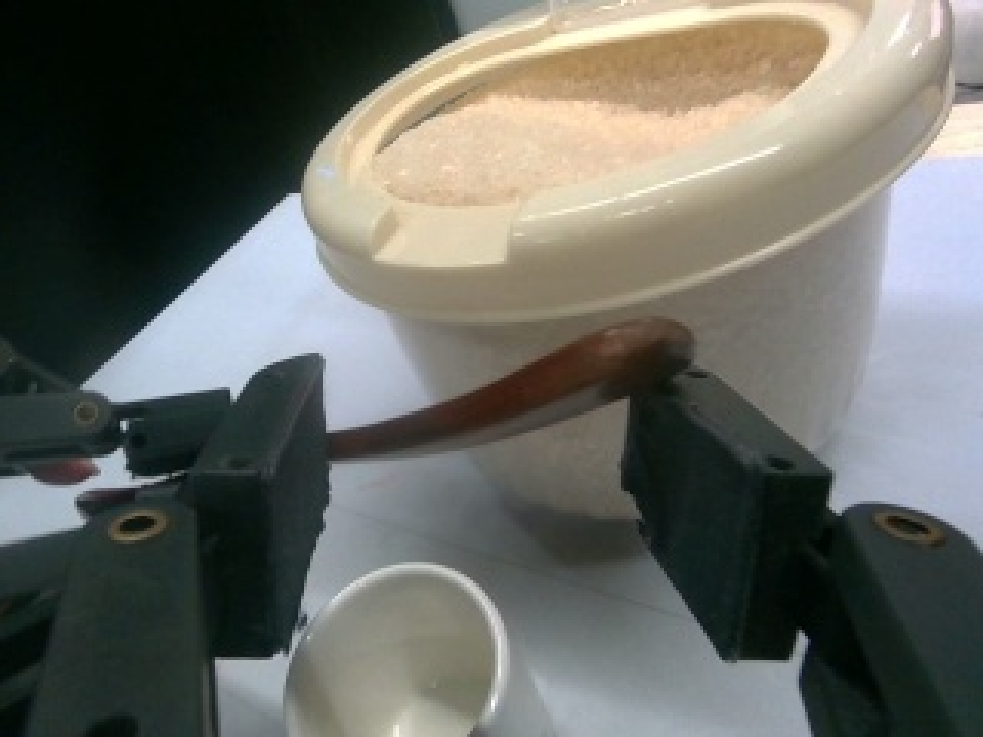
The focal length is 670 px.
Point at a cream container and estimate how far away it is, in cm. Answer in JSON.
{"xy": [714, 228], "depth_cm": 14.9}
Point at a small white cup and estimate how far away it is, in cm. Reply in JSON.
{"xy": [407, 667], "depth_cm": 21.6}
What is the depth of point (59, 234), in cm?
103.7
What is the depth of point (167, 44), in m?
1.151
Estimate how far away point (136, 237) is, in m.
1.139
